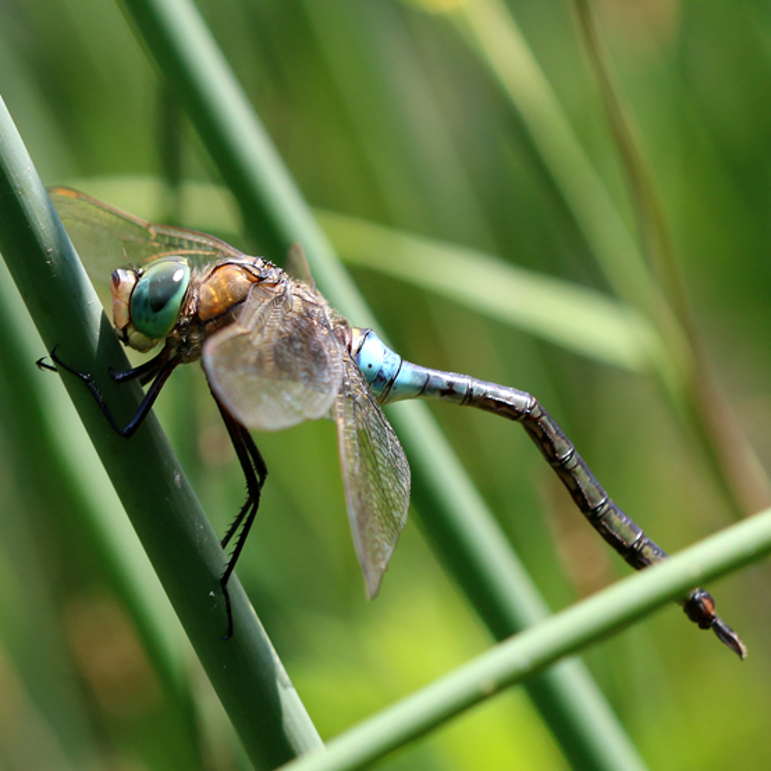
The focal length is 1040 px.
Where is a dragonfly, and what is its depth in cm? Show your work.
Position in the image: (305, 377)
Endpoints: (54, 205), (745, 650)
Apparent size = sqrt((745 - 54)^2 + (650 - 205)^2) = 822 px
Real size ≈ 6.7 cm
Distance from the camera = focal length * real size / apparent size = 1040 * 6.7 / 822 = 8.5 cm
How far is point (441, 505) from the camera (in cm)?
6.5
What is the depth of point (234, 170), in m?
0.07
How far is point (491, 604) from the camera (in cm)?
6.6
